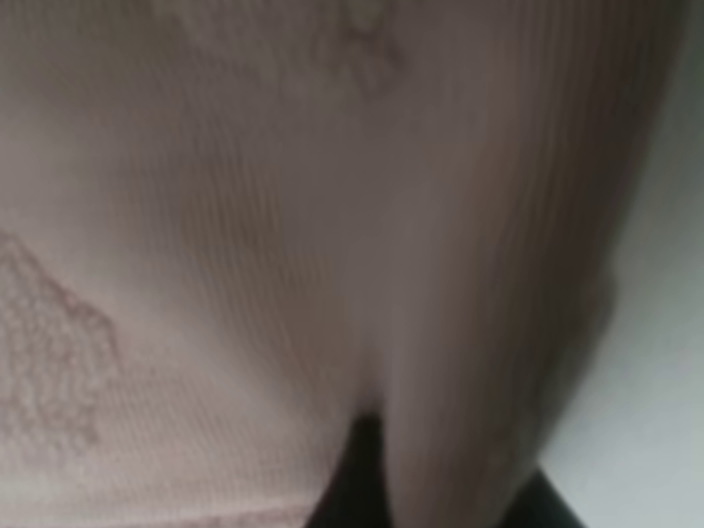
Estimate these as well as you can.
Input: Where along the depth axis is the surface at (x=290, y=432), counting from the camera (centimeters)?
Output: 11.7 cm from the camera.
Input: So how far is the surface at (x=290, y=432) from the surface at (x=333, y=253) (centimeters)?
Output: Somewhere around 2.5 cm.
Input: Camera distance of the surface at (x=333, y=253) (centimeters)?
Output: Its depth is about 10.5 cm.
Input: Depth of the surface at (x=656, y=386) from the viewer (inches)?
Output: It's 4.2 in away.
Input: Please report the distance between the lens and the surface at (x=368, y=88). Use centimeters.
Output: 9.4 cm from the camera.
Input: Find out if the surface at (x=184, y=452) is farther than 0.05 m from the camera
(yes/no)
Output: yes
